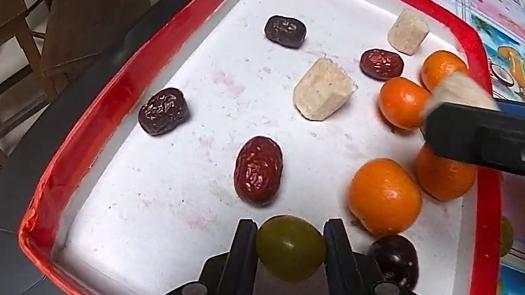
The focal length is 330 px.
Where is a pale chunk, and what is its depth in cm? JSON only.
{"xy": [325, 88], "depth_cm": 16.8}
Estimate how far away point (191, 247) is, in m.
0.13
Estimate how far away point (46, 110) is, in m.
0.16
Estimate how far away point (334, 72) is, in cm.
17.5
